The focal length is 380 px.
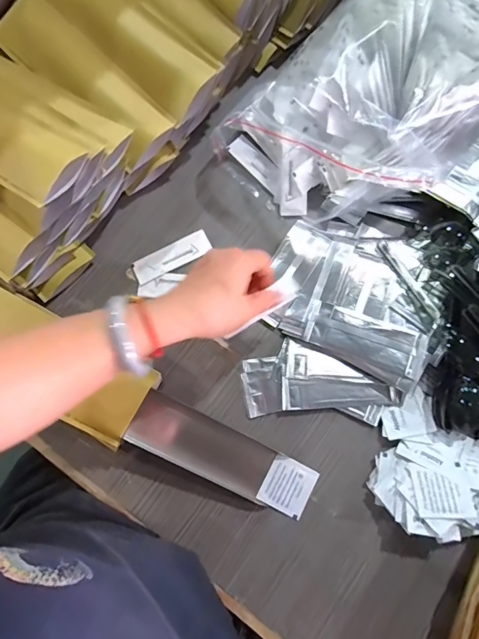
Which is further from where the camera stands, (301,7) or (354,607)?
(301,7)

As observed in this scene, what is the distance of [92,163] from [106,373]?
0.212m

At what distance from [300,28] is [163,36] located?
170 mm

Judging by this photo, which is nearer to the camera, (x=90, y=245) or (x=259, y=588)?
(x=259, y=588)

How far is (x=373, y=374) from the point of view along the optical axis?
400mm

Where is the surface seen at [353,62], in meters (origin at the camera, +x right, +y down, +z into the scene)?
(0.113, -0.255, 0.375)

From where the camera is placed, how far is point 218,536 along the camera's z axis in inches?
15.19

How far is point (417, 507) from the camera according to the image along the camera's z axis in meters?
0.362

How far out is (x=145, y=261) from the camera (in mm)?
439

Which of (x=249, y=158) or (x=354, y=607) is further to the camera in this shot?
(x=249, y=158)

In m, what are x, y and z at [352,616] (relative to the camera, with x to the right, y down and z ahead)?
(0.112, 0.293, 0.374)

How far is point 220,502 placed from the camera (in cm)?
39.2

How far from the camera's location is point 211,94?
1.398ft

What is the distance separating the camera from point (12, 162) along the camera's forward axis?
1.210ft

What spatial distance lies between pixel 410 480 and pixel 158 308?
11.76 inches

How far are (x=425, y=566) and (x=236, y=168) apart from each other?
1.600 ft

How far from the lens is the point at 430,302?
40.9 centimetres

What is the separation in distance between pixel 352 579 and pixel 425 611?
7.7cm

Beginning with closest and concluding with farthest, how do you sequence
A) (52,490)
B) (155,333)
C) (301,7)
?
(155,333) < (52,490) < (301,7)

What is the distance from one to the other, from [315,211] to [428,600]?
42.8 centimetres

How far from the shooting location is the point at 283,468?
395 millimetres

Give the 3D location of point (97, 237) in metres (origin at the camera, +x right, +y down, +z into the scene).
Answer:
(-0.167, -0.096, 0.444)

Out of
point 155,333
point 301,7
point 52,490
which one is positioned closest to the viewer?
point 155,333
